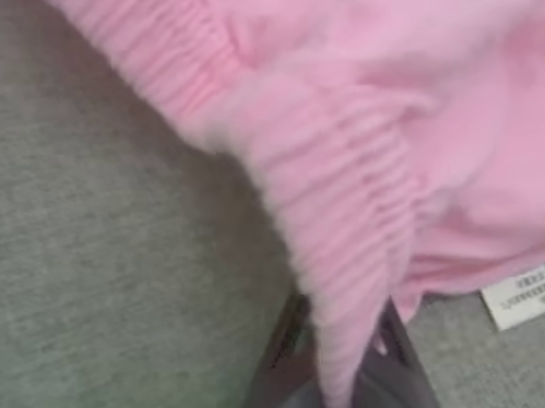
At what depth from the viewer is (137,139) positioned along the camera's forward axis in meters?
0.109

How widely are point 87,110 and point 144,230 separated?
0.029 m

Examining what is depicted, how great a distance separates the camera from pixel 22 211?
0.320 ft

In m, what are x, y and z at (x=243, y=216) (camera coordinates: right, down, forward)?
(-0.006, 0.002, 0.106)

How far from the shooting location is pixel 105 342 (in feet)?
0.293

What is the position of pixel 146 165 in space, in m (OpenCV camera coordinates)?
(-0.024, -0.007, 0.107)

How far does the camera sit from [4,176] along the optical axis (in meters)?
0.100

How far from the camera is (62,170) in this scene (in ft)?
0.337

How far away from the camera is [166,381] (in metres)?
0.088

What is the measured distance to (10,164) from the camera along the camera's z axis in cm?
10.2

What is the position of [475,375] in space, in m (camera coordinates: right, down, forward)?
(0.040, 0.034, 0.101)

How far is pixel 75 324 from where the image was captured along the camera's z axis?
90mm

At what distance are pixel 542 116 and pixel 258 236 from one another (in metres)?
0.080

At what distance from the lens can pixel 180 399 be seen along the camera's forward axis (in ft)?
0.287
